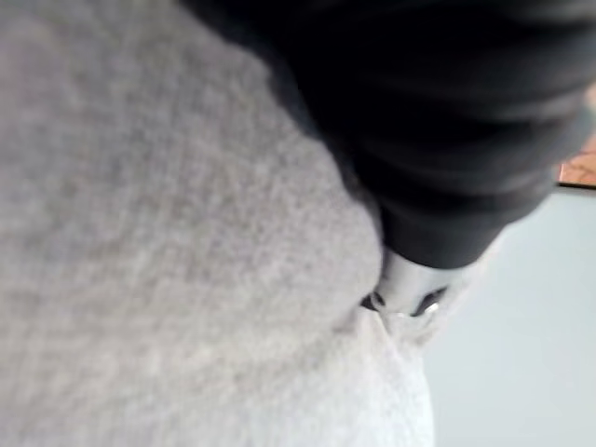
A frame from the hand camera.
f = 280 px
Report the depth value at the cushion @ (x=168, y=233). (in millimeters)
It's roughly 60 mm from the lens.
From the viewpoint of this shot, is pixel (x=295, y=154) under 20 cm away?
Yes
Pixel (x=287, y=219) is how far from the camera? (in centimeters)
Around 7.7 cm.
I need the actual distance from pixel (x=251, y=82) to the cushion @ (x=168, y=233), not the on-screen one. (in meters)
Best guess: 0.039 m.
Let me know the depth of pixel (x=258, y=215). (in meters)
Looks like 0.072 m.
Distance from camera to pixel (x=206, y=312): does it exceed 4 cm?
Yes
